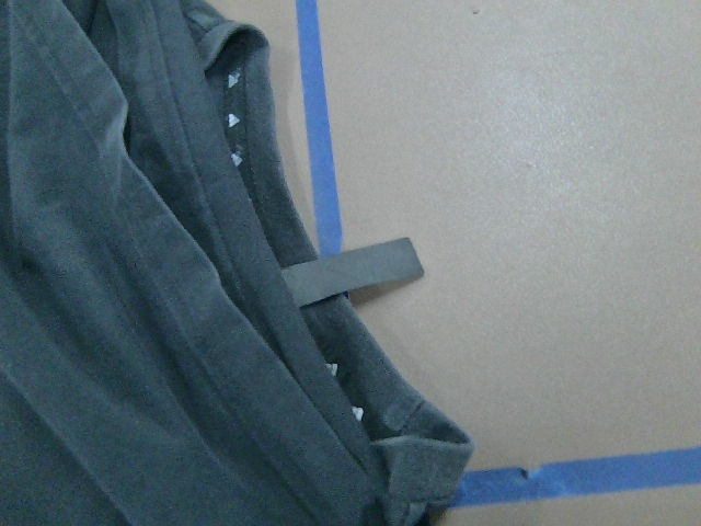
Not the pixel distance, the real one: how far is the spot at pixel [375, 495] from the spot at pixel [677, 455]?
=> around 9.1 centimeters
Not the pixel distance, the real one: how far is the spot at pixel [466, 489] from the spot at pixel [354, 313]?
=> around 6.6 centimeters
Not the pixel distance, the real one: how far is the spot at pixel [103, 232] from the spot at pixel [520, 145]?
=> around 16.7 centimeters
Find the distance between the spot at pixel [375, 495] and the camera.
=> around 15.6 centimeters
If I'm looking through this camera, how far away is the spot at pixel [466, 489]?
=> around 15.8 centimeters
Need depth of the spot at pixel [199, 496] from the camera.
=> around 16.7 centimeters
